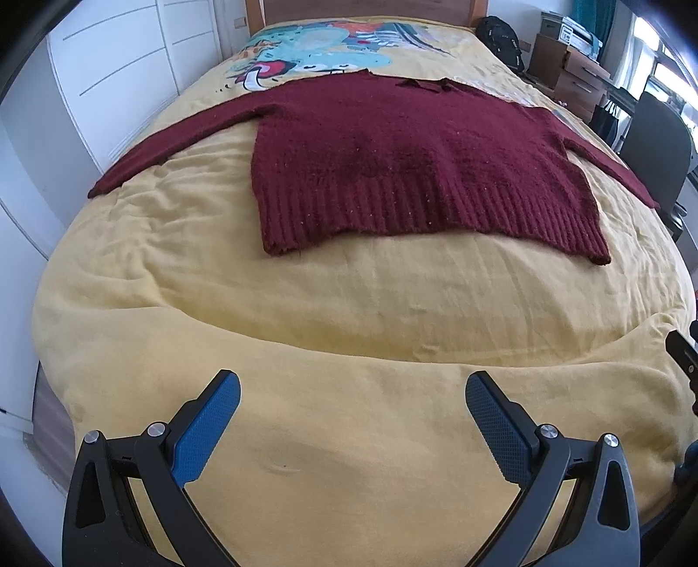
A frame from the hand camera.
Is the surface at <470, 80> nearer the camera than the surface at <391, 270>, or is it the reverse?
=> surface at <391, 270>
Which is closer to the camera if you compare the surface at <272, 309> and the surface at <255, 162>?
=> surface at <272, 309>
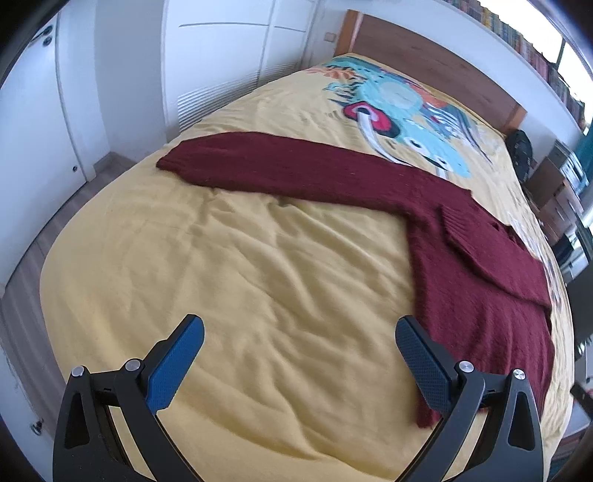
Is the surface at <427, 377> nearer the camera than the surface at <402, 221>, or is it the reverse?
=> surface at <427, 377>
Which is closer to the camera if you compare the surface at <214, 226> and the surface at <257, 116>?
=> surface at <214, 226>
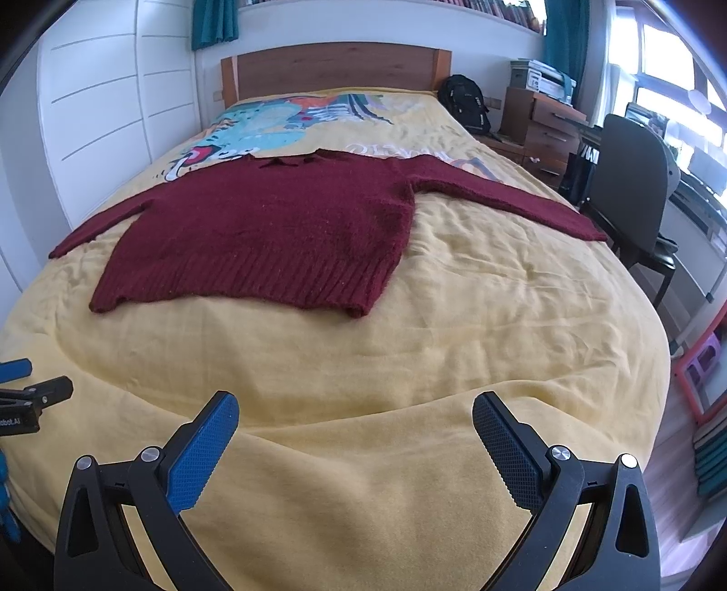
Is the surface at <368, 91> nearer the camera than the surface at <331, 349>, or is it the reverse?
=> surface at <331, 349>
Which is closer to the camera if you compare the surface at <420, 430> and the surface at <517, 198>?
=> surface at <420, 430>
